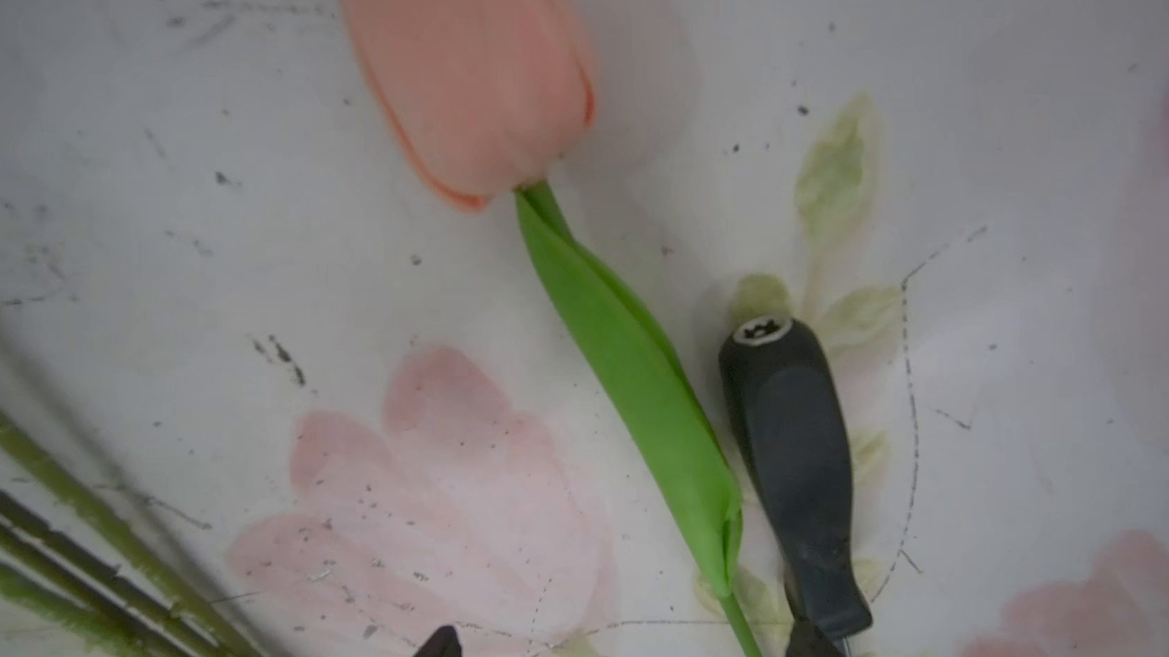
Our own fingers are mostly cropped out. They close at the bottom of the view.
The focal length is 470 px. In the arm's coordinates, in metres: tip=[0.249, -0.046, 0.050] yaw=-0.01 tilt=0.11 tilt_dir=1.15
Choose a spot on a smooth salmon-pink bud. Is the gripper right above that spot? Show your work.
Smooth salmon-pink bud: at (473, 47)
Spot straight below the gripper: (615, 516)
Error right in the picture ≈ -0.021 m
Error up in the picture ≈ 0.098 m
Picture right, in the arm's axes = (cos(yaw), sin(yaw)) = (cos(-0.01), sin(-0.01)) = (1.000, -0.010)
Picture up, in the arm's axes = (-sin(yaw), cos(yaw)) = (0.010, 1.000)
Move = error right * picture right + error up * picture up = -0.021 * (1.000, -0.010) + 0.098 * (0.010, 1.000) = (-0.020, 0.098) m
New position = tip + move = (0.249, -0.046) + (-0.020, 0.098) = (0.229, 0.052) m
Length of the move = sqrt((-0.020)^2 + 0.098^2) = 0.100 m
Lined up (within 0.02 m)? 0.100 >= 0.02, so no
